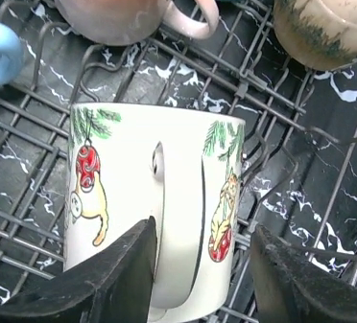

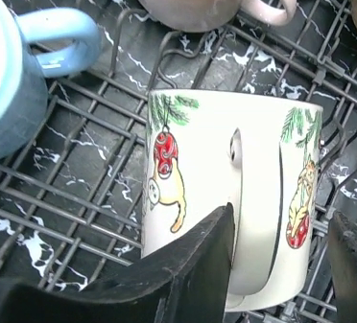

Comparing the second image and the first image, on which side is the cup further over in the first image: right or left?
left
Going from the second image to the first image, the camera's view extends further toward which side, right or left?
right
